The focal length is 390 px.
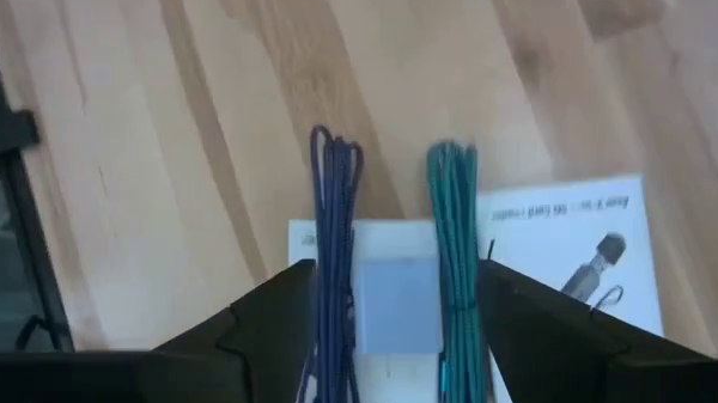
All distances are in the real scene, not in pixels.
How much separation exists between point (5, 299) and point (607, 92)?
39.9 cm

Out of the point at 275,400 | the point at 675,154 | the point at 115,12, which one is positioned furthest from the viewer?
the point at 115,12

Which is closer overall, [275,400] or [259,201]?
[275,400]

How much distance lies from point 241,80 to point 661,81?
0.243m

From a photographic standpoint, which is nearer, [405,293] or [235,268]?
[405,293]

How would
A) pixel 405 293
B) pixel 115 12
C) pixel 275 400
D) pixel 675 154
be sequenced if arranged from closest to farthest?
pixel 275 400, pixel 405 293, pixel 675 154, pixel 115 12

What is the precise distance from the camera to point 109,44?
262 millimetres

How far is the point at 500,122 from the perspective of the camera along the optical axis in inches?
8.74

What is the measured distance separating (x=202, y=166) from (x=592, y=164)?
0.231m

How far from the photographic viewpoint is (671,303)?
8.08 inches

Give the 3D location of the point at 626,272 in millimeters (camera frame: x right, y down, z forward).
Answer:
(135, 36, 194)

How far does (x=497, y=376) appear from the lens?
201 mm

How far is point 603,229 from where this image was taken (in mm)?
196

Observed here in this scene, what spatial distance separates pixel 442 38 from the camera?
0.229m

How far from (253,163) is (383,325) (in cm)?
12.7

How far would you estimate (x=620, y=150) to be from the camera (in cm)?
21.2

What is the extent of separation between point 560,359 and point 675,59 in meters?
0.224

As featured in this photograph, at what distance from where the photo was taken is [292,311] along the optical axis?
81mm

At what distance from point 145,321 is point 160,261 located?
0.040m

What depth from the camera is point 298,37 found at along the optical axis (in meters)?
0.242

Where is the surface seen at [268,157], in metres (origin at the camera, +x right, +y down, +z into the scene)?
(-0.056, -0.027, 0.240)

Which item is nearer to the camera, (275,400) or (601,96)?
(275,400)

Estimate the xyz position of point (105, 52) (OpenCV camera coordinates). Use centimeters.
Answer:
(-17.0, -10.1, 26.2)
